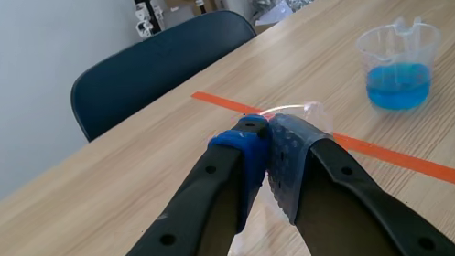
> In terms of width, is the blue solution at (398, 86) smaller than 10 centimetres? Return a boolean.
True
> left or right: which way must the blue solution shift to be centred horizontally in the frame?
Left.
